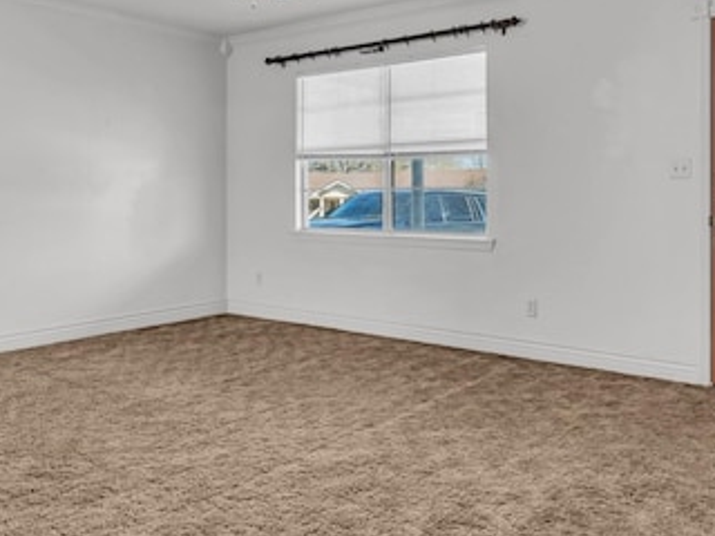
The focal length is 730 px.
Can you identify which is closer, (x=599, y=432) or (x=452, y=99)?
(x=599, y=432)

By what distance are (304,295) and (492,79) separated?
7.92 ft

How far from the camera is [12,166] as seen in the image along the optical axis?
530 cm

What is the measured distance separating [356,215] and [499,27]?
6.36ft

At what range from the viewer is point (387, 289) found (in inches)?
217

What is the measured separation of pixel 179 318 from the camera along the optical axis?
6380 millimetres

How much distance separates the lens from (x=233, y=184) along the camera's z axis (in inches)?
260

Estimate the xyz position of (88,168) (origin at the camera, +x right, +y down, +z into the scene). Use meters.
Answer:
(-1.98, -0.76, 5.70)

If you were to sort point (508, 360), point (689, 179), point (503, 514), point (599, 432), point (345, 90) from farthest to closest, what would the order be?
point (345, 90) → point (508, 360) → point (689, 179) → point (599, 432) → point (503, 514)

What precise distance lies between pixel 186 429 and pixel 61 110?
119 inches

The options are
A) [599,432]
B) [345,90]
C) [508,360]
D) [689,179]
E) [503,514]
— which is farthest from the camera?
[345,90]

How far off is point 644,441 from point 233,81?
187 inches

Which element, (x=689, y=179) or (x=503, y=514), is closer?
(x=503, y=514)

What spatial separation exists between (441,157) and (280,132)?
1633mm

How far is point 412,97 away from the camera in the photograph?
208 inches

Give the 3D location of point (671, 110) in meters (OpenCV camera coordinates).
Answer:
(1.79, -0.90, 3.92)

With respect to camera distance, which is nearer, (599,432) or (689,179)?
(599,432)

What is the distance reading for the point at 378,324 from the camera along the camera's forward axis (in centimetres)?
556

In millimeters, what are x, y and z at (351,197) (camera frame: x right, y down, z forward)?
(-28, -574, 5880)

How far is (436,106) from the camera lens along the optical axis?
513cm

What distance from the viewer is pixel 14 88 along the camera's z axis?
5.26m

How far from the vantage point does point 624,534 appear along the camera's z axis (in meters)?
2.31

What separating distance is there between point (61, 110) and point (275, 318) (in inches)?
90.3
